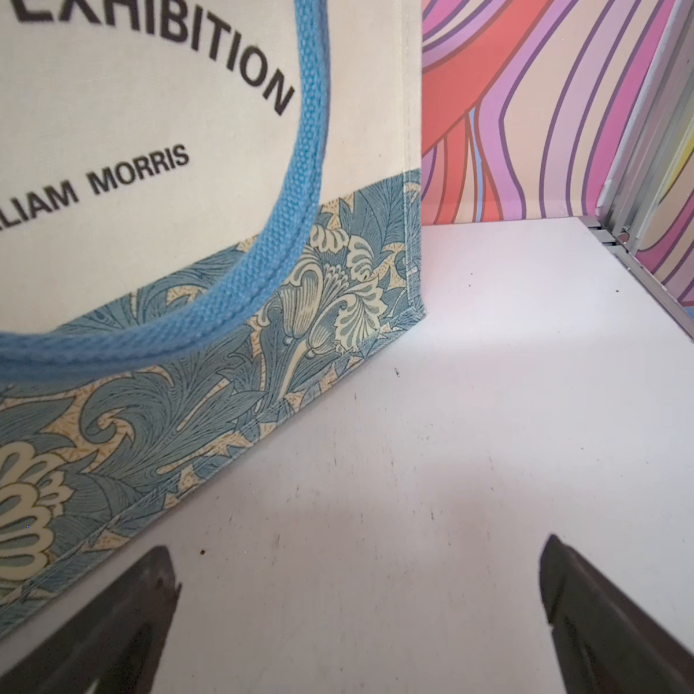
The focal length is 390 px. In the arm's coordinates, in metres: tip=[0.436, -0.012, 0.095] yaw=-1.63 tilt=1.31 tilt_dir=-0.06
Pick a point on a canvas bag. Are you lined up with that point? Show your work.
Canvas bag: at (22, 208)
Spot straight below the gripper: (369, 662)
Offset right in the image ≈ -0.098 m
Offset up in the image ≈ 0.068 m
Image right, in the arm's axes = (cos(yaw), sin(yaw)) = (cos(-1.63), sin(-1.63)) = (-0.059, -0.998)
Image up, in the arm's axes = (-sin(yaw), cos(yaw)) = (0.998, -0.059)
Move = offset right × image right + offset up × image up = -0.098 × (-0.059, -0.998) + 0.068 × (0.998, -0.059) = (0.074, 0.094) m
Target = tip + move = (0.436, -0.012) + (0.074, 0.094) = (0.510, 0.082) m
Distance to move = √(0.074² + 0.094²) = 0.120 m
Lined up (within 0.02 m)? 0.120 ≥ 0.02, so no
